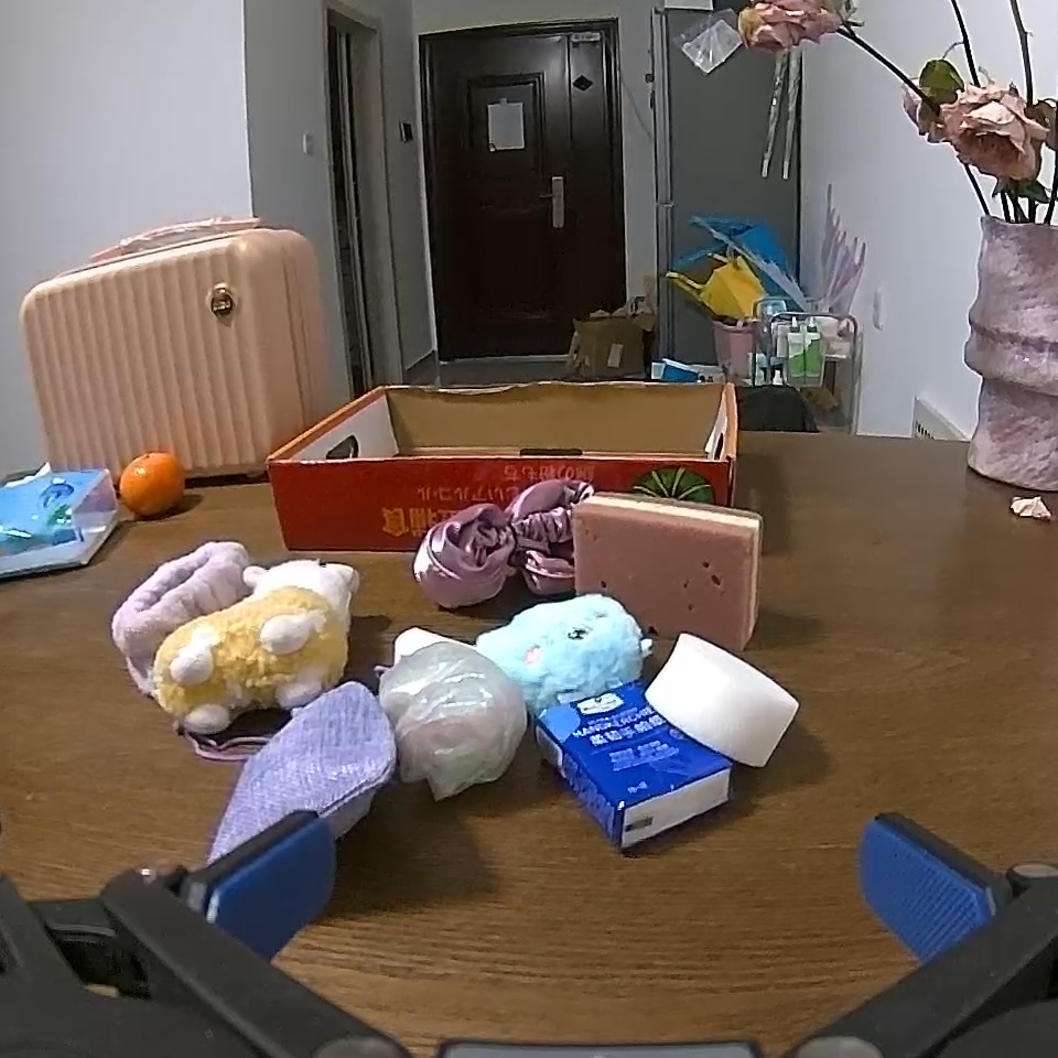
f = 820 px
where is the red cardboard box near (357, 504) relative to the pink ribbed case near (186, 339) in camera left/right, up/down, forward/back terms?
8.4 in right / 7.1 in down / 4.1 in back
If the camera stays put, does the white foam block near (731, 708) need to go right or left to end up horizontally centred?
Left
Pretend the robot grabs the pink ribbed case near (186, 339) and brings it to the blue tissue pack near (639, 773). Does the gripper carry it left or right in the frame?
Right
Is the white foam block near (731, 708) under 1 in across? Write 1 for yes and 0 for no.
0
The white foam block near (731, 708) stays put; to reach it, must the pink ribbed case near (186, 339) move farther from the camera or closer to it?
Closer
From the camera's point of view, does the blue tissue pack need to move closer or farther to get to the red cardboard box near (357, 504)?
Farther
